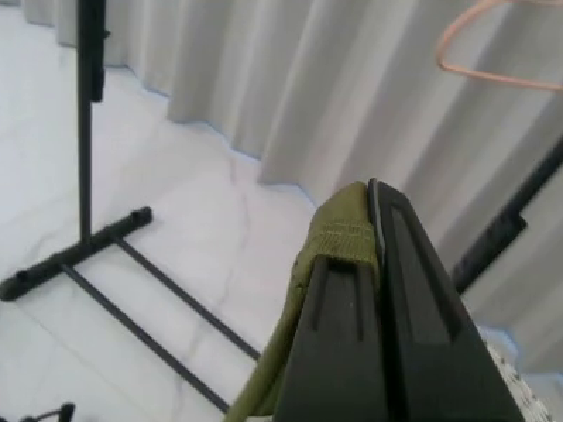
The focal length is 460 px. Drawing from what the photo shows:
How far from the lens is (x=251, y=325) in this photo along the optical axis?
1.173m

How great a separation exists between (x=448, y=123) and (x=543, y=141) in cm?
23.2

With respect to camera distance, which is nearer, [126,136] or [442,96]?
[442,96]

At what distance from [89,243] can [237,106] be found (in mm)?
637

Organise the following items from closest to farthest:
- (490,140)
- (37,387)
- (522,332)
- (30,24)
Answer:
(37,387), (490,140), (522,332), (30,24)

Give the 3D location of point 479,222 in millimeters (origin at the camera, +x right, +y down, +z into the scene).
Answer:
(544, 30, 1201)

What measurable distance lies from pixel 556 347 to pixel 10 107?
1782 mm

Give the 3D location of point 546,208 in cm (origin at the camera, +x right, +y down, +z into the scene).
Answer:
(68.2, -0.8, 110.1)

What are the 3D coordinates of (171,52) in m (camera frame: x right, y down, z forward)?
(-0.369, -0.537, 1.580)

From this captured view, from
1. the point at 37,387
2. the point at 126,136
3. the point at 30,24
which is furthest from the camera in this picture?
the point at 30,24

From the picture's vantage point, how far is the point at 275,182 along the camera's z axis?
5.069 feet

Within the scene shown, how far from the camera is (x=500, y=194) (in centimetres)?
113.1

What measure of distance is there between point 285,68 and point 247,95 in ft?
0.518

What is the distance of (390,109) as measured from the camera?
1224 mm

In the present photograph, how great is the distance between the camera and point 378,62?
1.184m

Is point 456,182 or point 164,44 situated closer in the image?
point 456,182

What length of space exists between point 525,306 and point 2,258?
1.393m

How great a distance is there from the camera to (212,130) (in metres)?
1.666

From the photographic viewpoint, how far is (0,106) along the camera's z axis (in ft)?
4.786

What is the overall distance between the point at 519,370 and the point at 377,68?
3.244 feet

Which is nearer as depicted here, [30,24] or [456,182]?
[456,182]

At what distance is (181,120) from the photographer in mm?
1635

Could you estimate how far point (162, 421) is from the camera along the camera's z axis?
0.956 meters
